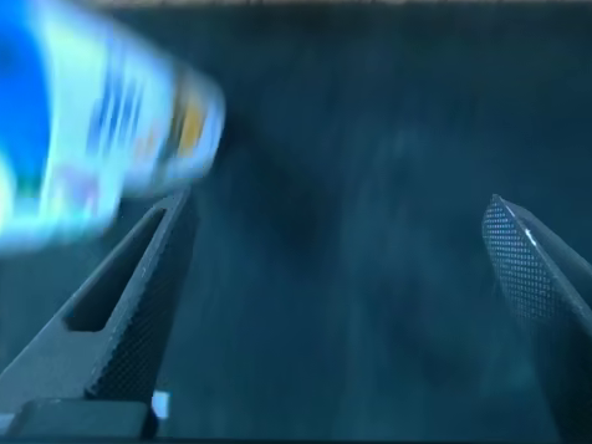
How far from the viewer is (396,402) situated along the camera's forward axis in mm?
246

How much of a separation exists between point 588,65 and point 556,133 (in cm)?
3.7

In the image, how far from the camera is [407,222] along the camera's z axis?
0.765ft

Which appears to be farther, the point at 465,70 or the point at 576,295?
the point at 465,70

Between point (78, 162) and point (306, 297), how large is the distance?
0.489 feet

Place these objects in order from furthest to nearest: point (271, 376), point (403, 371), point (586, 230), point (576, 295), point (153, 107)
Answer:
point (271, 376), point (403, 371), point (586, 230), point (153, 107), point (576, 295)

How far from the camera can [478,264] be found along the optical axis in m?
0.23

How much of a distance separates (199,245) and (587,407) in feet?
0.74

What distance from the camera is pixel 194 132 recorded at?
0.734 feet

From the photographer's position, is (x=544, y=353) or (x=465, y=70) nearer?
(x=544, y=353)

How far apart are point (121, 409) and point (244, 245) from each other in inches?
7.49

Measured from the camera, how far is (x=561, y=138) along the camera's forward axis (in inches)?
8.26

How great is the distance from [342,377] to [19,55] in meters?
0.23

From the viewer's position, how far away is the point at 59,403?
2.71 inches

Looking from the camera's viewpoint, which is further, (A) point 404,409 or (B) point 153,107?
(A) point 404,409

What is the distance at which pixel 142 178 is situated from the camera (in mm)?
199

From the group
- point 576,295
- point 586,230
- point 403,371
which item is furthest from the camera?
point 403,371

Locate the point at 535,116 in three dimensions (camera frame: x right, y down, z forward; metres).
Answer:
(0.129, -0.057, 0.212)

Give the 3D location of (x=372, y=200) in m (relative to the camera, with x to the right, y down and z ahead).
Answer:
(0.045, -0.012, 0.237)

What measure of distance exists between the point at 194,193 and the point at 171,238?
160 millimetres

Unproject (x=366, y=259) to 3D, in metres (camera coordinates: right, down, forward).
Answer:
(0.042, 0.022, 0.241)

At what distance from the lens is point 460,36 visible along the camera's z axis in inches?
8.57

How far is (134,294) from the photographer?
0.09 metres
